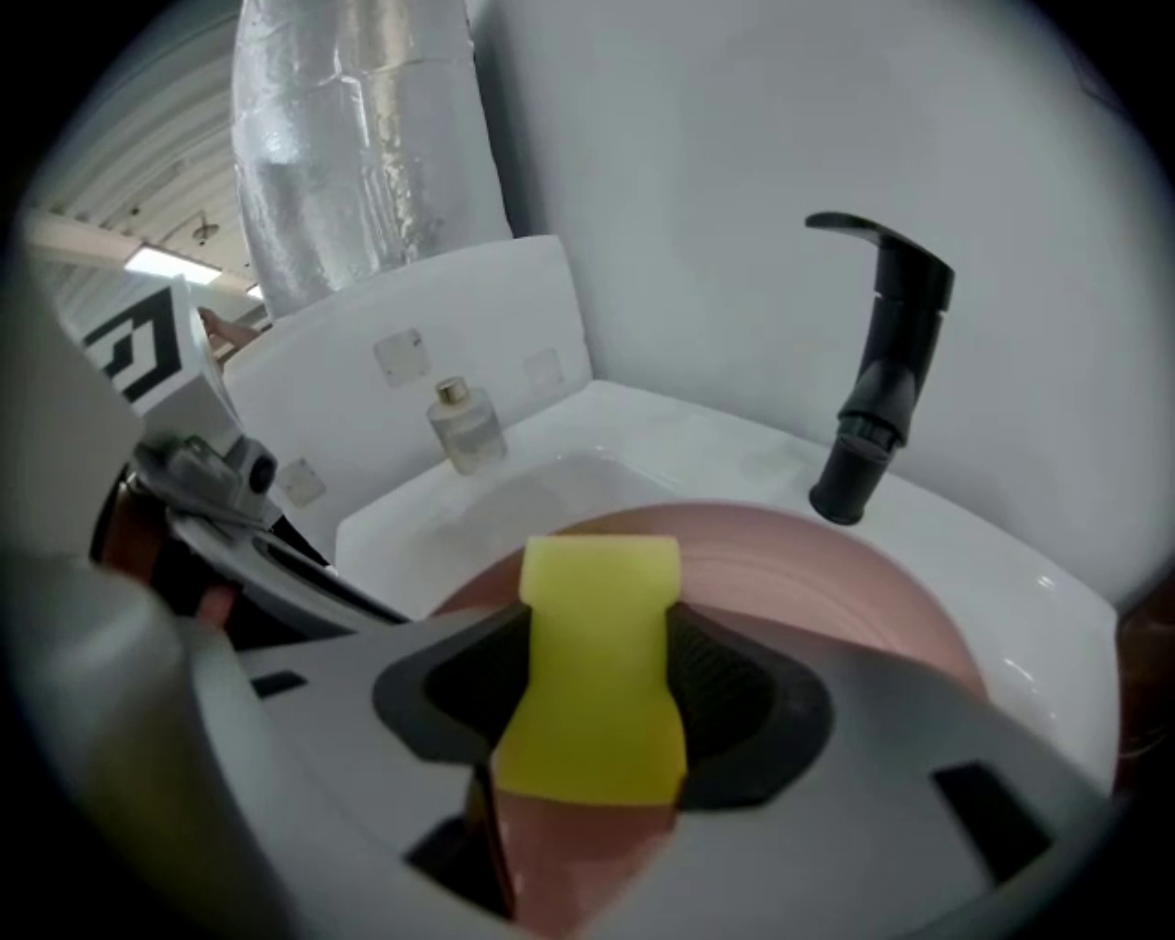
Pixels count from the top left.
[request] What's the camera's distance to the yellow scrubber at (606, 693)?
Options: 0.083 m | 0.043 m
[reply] 0.083 m
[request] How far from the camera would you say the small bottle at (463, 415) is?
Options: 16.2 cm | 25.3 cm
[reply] 25.3 cm
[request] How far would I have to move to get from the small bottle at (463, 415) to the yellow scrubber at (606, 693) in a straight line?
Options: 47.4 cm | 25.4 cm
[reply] 25.4 cm
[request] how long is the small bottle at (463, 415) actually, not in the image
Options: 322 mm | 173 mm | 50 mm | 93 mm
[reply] 93 mm
